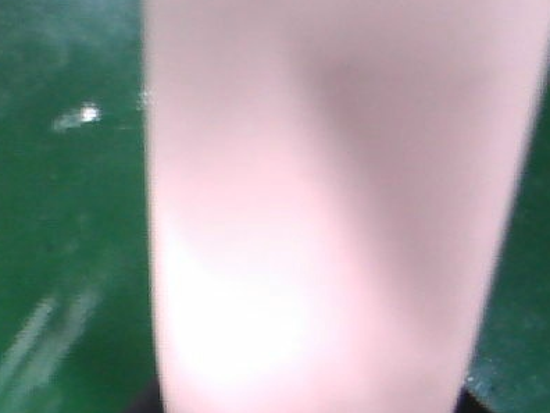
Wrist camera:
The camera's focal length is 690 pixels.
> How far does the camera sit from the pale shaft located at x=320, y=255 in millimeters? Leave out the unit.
77
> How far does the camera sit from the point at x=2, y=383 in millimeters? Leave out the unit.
160
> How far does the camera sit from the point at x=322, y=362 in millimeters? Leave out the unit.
82
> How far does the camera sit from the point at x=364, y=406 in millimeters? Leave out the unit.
85
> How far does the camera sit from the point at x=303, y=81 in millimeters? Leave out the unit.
71
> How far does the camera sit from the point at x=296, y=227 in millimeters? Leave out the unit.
77
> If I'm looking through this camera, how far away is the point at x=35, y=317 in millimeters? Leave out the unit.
153
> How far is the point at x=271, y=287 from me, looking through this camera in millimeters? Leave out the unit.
79
